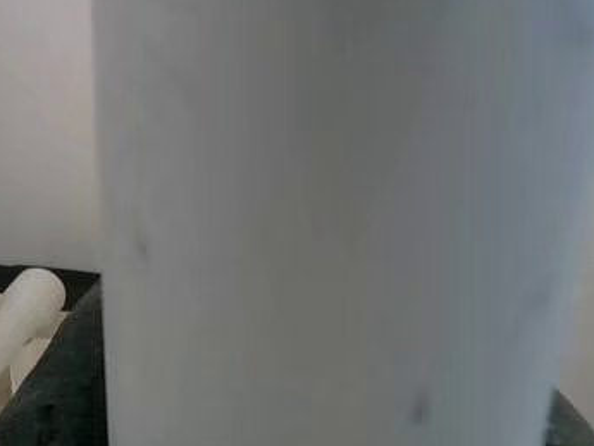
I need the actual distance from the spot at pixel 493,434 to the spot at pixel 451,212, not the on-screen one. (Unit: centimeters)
About 2.3 centimeters apart.
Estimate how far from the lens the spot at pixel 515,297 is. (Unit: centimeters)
It's roughly 6.4 centimeters from the lens.
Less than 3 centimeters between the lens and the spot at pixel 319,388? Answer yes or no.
no
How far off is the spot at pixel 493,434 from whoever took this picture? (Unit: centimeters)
Around 6.8 centimeters.
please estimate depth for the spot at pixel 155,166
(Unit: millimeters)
The camera is 60 millimeters from the spot at pixel 155,166.
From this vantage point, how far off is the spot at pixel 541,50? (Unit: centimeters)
It's roughly 5.6 centimeters from the lens.
